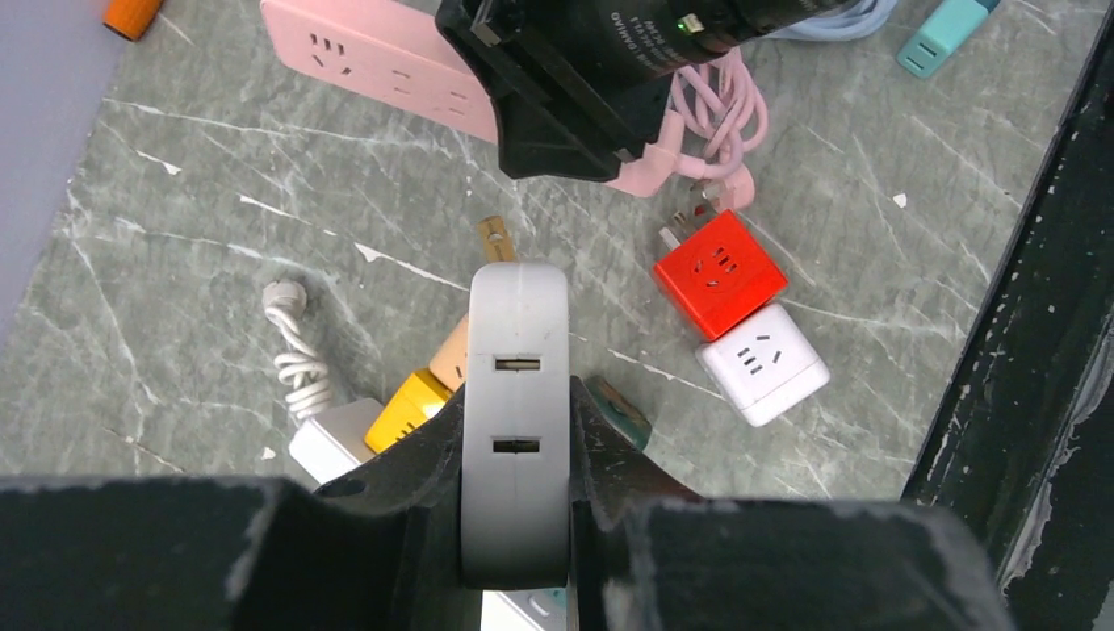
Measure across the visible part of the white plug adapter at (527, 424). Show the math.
Real size ≈ 1.6 cm
Endpoints: (463, 424), (567, 425)
Apparent size = √((567 - 463)² + (425 - 424)²) = 104 px
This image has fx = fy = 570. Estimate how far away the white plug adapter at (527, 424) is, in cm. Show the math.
Depth = focal length · real size / apparent size = 570 · 1.6 / 104 = 8.8 cm
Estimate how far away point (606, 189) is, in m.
0.417
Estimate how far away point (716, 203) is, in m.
0.376
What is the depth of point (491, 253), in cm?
41.7
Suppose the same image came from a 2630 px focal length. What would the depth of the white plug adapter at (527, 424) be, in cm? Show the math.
Depth = focal length · real size / apparent size = 2630 · 1.6 / 104 = 40.5 cm
